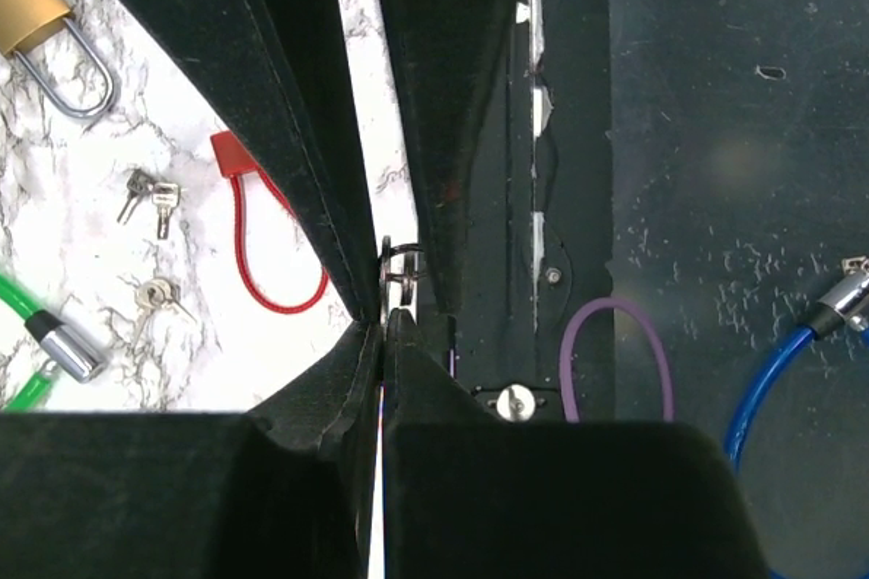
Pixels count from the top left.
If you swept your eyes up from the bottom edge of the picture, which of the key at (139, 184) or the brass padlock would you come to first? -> the key
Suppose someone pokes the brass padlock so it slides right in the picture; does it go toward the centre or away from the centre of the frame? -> toward the centre
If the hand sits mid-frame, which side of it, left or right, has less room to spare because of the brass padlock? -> left
